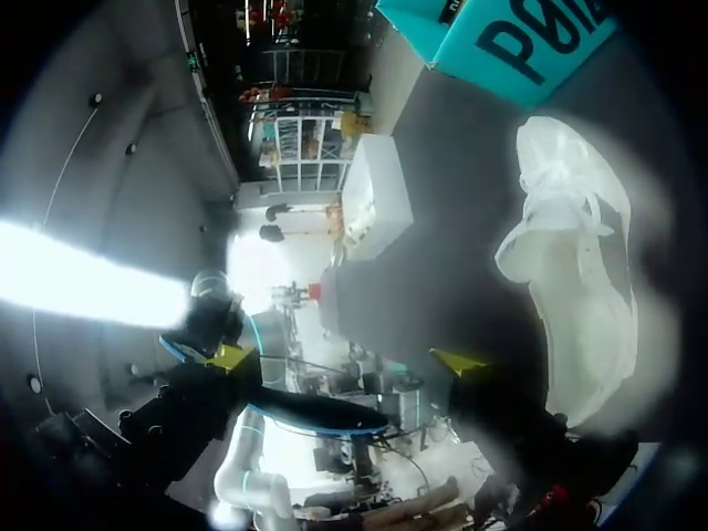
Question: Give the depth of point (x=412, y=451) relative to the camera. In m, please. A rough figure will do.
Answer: Somewhere near 2.05 m.

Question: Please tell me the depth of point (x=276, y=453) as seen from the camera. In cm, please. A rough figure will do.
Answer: It's 342 cm away.

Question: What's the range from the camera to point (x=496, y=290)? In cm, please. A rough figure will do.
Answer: Somewhere near 30 cm.

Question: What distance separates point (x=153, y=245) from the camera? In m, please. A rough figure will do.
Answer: 2.65 m, roughly.

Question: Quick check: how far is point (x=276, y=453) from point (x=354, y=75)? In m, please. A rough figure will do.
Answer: Just about 7.49 m.

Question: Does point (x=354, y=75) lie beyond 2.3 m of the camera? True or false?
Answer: true

